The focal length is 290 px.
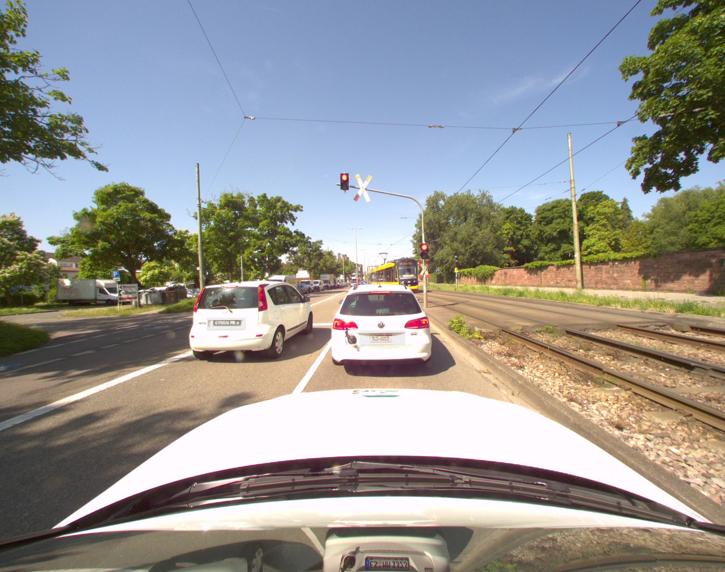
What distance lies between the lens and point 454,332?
7.26 meters

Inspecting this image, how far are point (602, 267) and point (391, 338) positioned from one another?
65.9 ft

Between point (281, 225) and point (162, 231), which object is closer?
point (162, 231)

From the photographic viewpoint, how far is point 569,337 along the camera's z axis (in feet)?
22.6

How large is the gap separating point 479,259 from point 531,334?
53002mm

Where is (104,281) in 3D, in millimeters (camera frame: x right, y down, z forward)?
(-30530, -558, 35751)

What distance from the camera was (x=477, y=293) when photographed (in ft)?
74.3

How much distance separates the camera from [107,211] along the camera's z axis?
21081 mm

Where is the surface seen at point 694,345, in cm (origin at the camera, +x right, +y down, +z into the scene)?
(654, 115, 555)

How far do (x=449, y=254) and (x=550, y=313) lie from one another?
42.9 meters

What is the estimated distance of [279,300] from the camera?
623 centimetres

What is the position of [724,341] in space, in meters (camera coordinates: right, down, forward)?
(7.65, 1.16, 5.92)

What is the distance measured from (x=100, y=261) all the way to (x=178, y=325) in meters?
20.4

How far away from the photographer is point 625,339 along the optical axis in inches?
240

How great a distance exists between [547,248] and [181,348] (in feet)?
287

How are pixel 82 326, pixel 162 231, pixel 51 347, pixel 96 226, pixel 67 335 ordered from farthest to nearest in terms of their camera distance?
pixel 162 231 > pixel 96 226 > pixel 82 326 > pixel 67 335 > pixel 51 347

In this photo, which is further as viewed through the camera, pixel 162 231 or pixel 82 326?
pixel 162 231

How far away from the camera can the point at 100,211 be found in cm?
2130

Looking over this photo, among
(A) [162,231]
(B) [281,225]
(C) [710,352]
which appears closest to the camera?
(C) [710,352]

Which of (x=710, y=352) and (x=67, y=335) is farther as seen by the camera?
(x=67, y=335)

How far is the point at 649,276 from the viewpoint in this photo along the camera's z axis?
49.2 ft

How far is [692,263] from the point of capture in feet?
42.0

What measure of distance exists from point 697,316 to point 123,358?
47.2 feet
